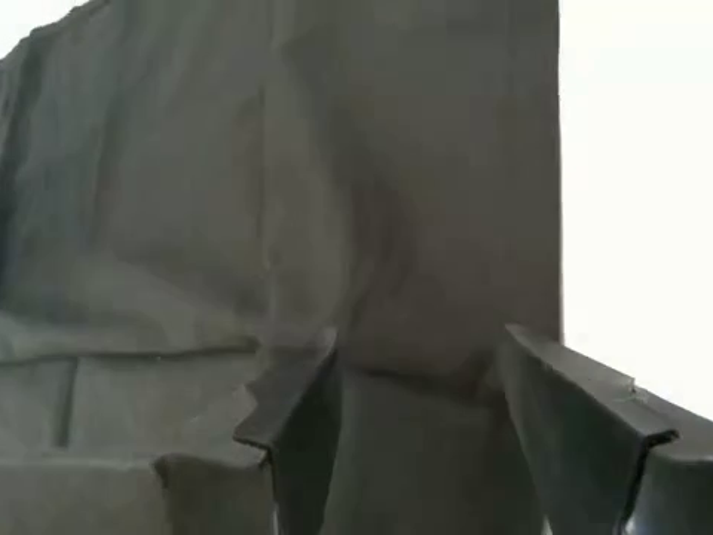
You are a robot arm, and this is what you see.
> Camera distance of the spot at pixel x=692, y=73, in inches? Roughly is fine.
About 4 in from the camera.
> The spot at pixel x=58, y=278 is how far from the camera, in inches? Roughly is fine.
Close to 9 in.
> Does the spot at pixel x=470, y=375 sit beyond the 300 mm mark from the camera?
Nope.
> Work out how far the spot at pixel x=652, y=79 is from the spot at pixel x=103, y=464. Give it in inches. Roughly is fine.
Straight line: 5 in.
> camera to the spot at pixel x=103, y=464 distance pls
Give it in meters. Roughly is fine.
Looks like 0.04 m.
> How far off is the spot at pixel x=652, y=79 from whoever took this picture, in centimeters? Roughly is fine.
Its depth is about 11 cm.
